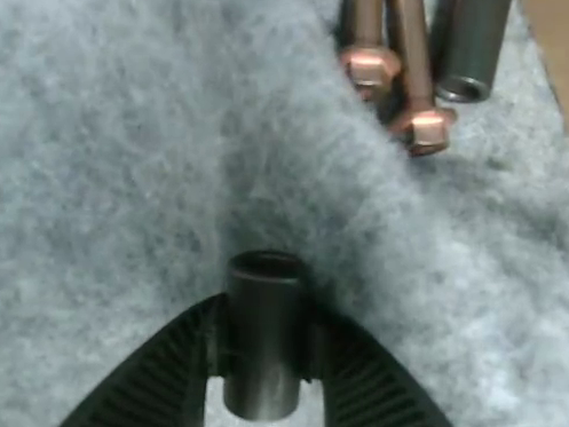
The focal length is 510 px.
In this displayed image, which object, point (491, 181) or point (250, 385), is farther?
point (491, 181)

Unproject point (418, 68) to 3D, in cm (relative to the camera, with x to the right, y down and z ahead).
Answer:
(3.9, -4.2, 15.0)

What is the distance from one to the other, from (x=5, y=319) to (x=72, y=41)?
0.242 ft

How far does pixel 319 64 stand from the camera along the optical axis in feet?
0.46

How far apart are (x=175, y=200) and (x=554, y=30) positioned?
0.382ft

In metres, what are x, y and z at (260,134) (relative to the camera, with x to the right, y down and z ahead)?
(-0.007, -0.022, 0.142)

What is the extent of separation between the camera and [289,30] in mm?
141

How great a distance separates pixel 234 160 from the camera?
0.474 ft

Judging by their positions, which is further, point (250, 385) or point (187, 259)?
point (187, 259)

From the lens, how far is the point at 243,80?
14.3cm

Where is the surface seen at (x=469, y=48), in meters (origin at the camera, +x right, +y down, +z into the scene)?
(0.053, -0.047, 0.148)

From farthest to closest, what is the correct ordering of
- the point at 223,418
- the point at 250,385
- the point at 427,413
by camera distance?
the point at 223,418 → the point at 250,385 → the point at 427,413

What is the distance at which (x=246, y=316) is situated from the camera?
0.11 meters

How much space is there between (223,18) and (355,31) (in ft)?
0.12

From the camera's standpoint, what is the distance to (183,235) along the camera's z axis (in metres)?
0.14

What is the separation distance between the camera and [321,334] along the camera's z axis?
114mm

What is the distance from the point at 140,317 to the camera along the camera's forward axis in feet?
0.45

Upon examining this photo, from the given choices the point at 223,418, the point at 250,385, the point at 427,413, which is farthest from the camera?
the point at 223,418

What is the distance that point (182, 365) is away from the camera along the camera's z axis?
9.9 centimetres

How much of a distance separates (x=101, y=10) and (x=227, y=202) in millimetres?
62

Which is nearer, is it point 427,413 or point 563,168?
point 427,413

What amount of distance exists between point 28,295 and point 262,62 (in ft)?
0.28

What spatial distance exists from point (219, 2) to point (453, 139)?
8.1cm
